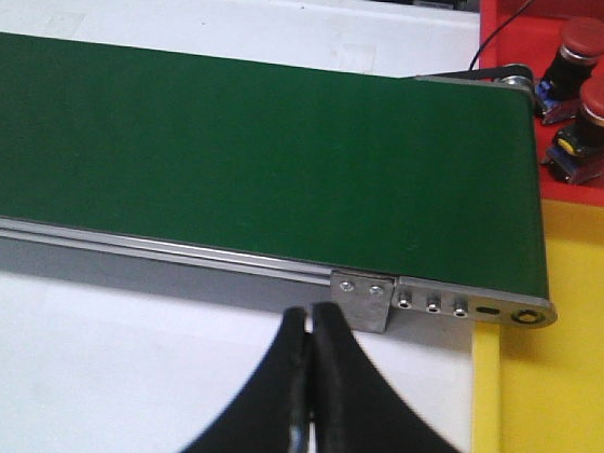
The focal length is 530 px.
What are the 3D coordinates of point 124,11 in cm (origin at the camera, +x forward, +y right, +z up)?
(51.4, -17.2, 20.9)

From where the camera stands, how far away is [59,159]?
1.053 feet

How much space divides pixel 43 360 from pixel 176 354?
7.9 centimetres

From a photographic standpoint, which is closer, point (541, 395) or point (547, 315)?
point (547, 315)

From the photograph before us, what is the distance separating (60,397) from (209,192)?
146mm

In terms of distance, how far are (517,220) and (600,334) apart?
0.324ft

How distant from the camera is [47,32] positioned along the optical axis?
1.639 ft

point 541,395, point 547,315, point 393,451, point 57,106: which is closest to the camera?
point 393,451

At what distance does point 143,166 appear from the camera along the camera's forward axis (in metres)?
0.32

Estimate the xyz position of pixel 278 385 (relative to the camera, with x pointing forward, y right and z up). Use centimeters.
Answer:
(8.2, -0.4, -2.4)

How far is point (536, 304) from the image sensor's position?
0.866 ft

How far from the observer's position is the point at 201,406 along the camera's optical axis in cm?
31.1

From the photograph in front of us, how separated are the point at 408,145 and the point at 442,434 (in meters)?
0.17

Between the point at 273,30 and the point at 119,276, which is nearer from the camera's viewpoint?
the point at 119,276

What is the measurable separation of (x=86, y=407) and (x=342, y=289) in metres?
0.16

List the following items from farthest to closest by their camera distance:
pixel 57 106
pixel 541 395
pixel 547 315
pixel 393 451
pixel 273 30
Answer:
1. pixel 273 30
2. pixel 57 106
3. pixel 541 395
4. pixel 547 315
5. pixel 393 451

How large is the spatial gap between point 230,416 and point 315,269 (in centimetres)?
20.8

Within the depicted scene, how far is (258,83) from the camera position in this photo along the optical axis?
352 millimetres

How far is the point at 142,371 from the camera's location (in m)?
0.32

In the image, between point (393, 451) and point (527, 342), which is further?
point (527, 342)

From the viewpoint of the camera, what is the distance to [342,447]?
68 mm

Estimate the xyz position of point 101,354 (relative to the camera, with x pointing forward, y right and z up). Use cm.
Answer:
(32.9, -12.1, -7.7)

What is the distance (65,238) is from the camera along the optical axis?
0.988ft
